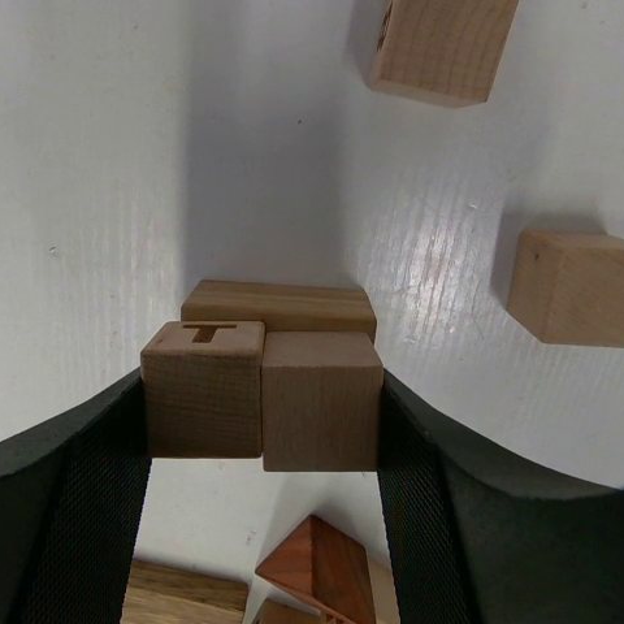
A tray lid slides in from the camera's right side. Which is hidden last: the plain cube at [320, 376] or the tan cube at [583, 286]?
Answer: The plain cube
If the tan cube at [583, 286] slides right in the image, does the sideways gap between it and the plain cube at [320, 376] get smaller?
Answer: No
